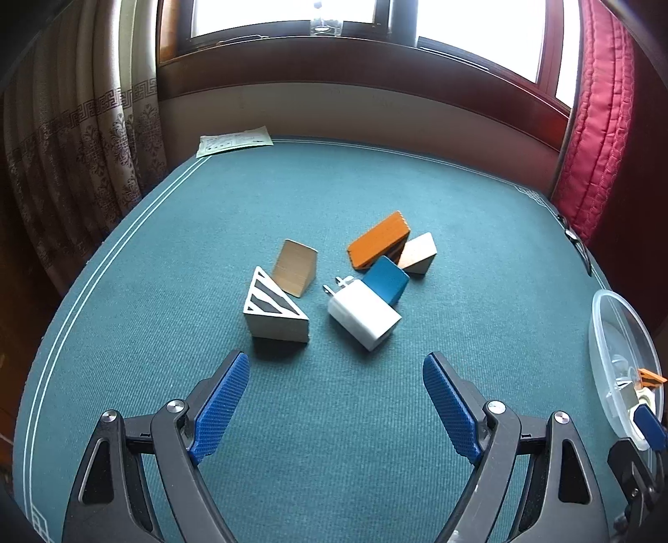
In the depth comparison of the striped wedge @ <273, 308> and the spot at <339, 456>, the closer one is the spot at <339, 456>.
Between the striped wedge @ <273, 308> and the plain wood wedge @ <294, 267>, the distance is 2.1 inches.
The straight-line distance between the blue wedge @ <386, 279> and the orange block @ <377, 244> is 1.5 inches.
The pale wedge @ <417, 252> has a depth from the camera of 8.7 inches.
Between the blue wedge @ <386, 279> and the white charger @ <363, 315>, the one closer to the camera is the white charger.
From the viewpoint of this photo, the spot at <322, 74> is 16.0 inches away.
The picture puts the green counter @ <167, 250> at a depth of 8.7 inches.
